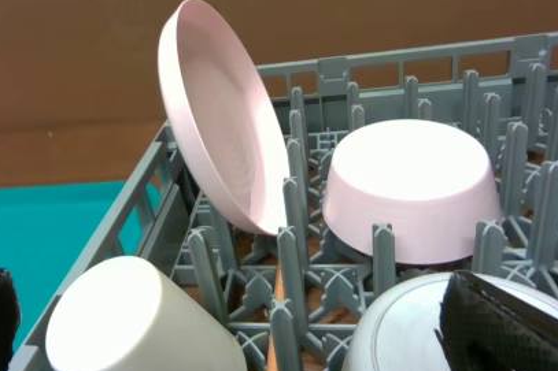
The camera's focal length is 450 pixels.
[request] Measured side to side, is the white bowl at column 410, row 181 larger than 2in?
A) Yes
B) No
[reply] A
